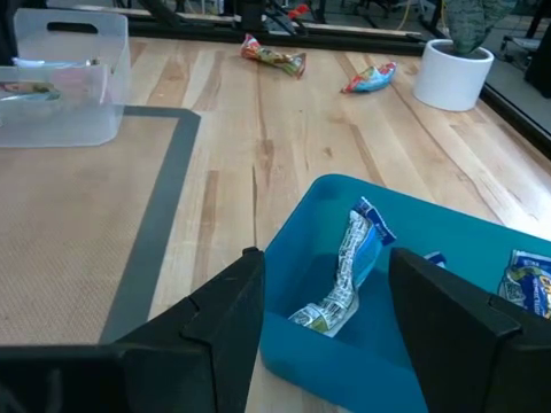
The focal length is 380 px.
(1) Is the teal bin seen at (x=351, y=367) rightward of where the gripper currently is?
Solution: yes
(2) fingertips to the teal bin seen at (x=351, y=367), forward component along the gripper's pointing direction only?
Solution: 0.041m ahead.
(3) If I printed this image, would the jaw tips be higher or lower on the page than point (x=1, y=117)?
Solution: In the image, the jaw tips appear lower than point (x=1, y=117).
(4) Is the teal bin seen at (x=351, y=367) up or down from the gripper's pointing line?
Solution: Go down.
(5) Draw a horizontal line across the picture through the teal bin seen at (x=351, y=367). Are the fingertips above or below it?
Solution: The fingertips appear above the teal bin seen at (x=351, y=367) in the picture.
